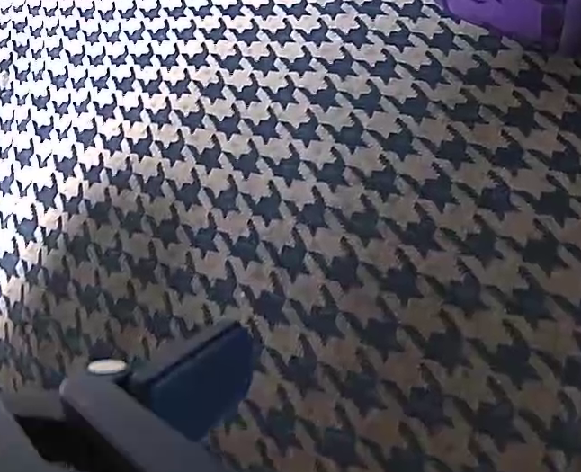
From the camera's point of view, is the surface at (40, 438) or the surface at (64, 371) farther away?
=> the surface at (64, 371)
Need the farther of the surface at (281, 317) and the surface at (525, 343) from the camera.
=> the surface at (281, 317)
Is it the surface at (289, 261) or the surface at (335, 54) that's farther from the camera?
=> the surface at (335, 54)
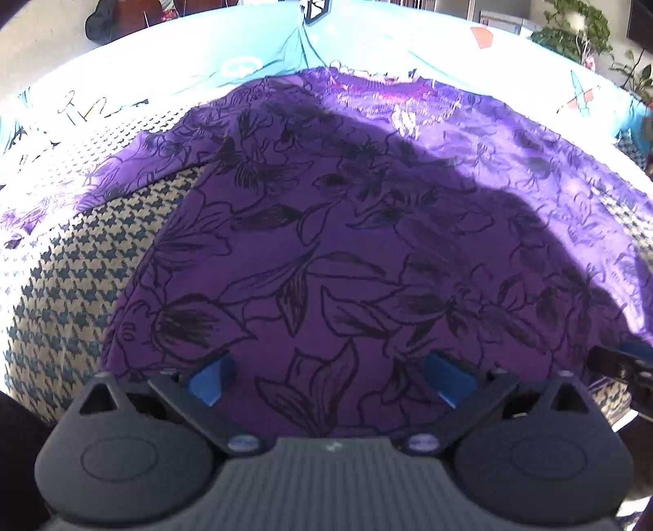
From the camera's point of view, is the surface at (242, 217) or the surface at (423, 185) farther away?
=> the surface at (423, 185)
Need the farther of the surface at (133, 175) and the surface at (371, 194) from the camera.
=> the surface at (133, 175)
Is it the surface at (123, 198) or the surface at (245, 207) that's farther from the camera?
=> the surface at (123, 198)
